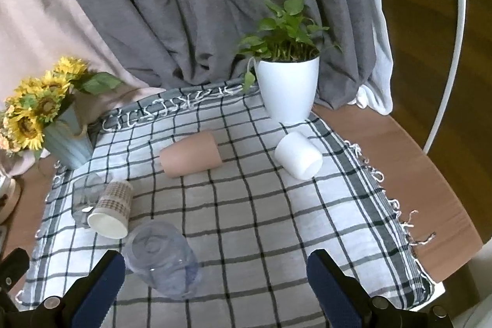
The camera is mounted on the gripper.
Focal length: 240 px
The estimated width of the small white cup at pixel column 299, row 157 is 8.3 cm.
